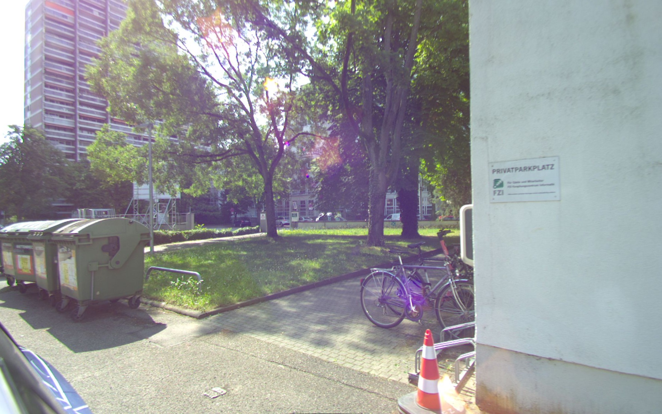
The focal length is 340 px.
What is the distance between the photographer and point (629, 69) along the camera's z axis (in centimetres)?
201

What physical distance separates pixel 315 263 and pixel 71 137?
280 ft

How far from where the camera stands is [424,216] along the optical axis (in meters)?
17.9

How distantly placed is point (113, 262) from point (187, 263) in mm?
5929

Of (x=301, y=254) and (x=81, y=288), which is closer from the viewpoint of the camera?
(x=81, y=288)

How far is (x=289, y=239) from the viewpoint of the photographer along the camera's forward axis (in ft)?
54.8

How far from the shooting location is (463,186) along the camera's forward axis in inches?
929

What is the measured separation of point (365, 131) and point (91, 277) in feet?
49.5

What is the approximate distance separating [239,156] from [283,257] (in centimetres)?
1072

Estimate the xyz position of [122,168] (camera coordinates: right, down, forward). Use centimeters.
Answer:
(-820, -147, 1389)

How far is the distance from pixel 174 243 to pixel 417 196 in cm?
1534

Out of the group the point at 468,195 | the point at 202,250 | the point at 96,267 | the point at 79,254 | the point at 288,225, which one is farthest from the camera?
the point at 468,195

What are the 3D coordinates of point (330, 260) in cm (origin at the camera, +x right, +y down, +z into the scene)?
(13, 141, 916)

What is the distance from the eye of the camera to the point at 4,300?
7051mm

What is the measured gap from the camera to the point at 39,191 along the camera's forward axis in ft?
132

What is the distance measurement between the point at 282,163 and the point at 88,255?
638 inches

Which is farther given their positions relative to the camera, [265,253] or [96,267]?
[265,253]

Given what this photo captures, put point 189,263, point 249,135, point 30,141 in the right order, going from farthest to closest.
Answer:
point 30,141, point 249,135, point 189,263

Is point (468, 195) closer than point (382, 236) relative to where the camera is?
No

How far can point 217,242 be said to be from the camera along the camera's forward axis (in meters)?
19.6

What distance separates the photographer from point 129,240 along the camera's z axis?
4304 millimetres

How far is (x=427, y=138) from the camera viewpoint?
48.5ft

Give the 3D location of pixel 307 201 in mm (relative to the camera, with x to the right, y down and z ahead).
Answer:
(-3428, -830, 64527)
